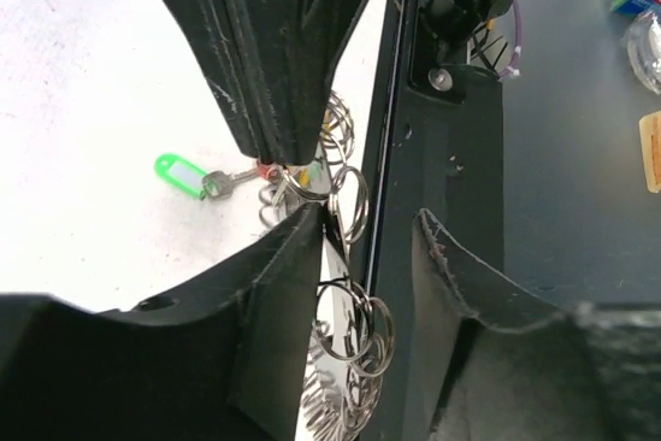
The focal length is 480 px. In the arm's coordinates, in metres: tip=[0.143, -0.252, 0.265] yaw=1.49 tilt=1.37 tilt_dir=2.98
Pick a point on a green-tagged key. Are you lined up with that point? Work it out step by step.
Green-tagged key: at (184, 175)
Spot straight below the gripper: (250, 322)
Error right in the picture ≈ -0.068 m
Error up in the picture ≈ 0.110 m
Picture right, in the arm's axes = (cos(yaw), sin(yaw)) = (cos(1.49), sin(1.49)) = (0.081, 0.997)
Picture up, in the arm's axes = (-sin(yaw), cos(yaw)) = (-0.997, 0.081)
Move = error right · picture right + error up · picture up = -0.068 · (0.081, 0.997) + 0.110 · (-0.997, 0.081) = (-0.115, -0.059) m
New position = tip + move = (0.143, -0.252) + (-0.115, -0.059) = (0.028, -0.311) m
Length of the move = √((-0.115)² + (-0.059)²) = 0.129 m
Lined up (within 0.02 m)? 0.129 ≥ 0.02, so no
